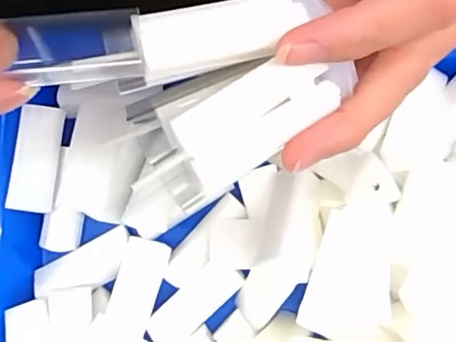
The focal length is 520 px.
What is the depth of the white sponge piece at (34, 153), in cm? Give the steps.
Opposite edges: (44, 106), (27, 212)
Actual size ≈ 4.6 cm
Size in pixels = √((44 - 27)² + (212 - 106)²) = 107 px
Distance = focal length · actual size / size in pixels = 520 · 4.6 / 107 = 22.4 cm
